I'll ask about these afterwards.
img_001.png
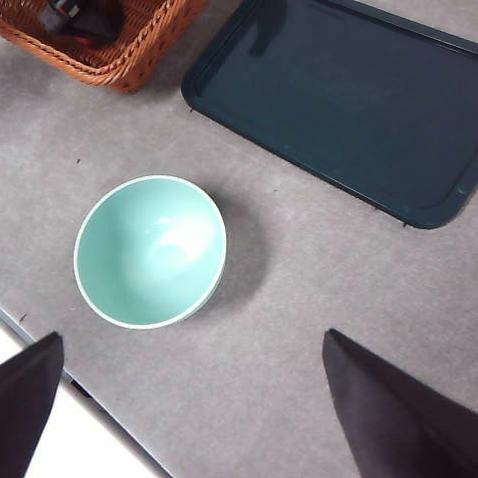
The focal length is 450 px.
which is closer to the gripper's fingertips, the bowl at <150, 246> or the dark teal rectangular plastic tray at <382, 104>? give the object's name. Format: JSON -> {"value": "bowl"}
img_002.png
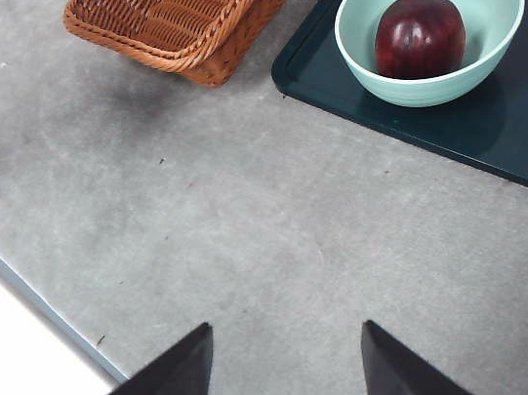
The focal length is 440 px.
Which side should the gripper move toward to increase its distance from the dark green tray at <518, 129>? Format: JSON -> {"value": "left"}
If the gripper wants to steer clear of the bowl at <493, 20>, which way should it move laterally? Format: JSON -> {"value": "left"}
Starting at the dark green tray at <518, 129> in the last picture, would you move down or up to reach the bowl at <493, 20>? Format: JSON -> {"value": "up"}
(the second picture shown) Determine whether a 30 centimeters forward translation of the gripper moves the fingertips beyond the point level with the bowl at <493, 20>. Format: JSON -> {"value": true}
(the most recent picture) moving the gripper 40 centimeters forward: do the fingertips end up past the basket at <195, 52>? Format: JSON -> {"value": true}
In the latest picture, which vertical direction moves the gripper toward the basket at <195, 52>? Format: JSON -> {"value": "up"}
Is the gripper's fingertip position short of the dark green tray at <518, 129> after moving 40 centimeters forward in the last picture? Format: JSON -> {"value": false}
